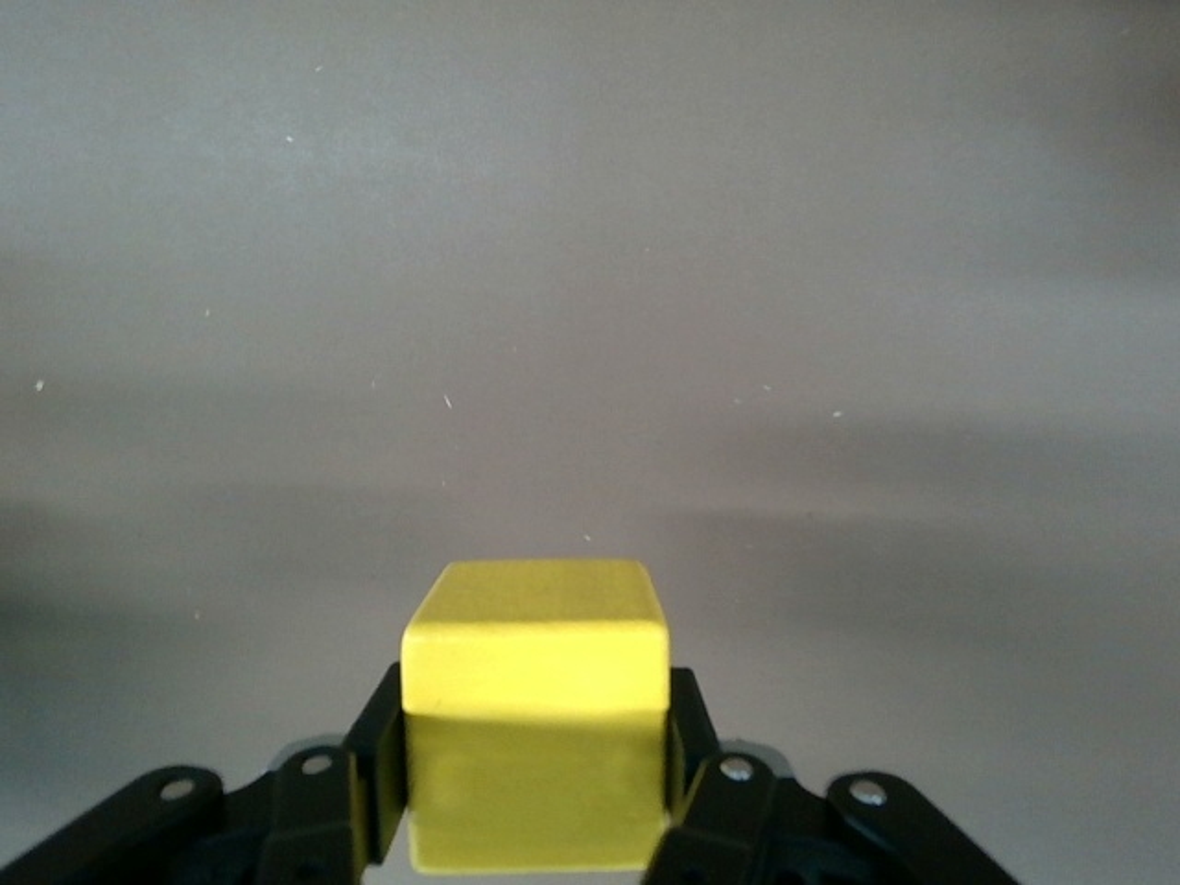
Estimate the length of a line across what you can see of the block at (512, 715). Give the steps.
True span ≈ 4.9 cm
Edges: (404, 718), (668, 713)
Span in the image = √((668 − 404)² + (718 − 713)²) = 264 px
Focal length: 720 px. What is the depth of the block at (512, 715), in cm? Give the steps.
Distance from the camera = focal length × true span / span in the image = 720 × 4.9 / 264 = 13.4 cm
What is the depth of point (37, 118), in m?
0.342
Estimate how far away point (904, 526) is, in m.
0.353
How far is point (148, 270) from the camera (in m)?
0.355
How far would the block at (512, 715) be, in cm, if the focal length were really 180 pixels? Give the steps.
Distance from the camera = focal length × true span / span in the image = 180 × 4.9 / 264 = 3.3 cm
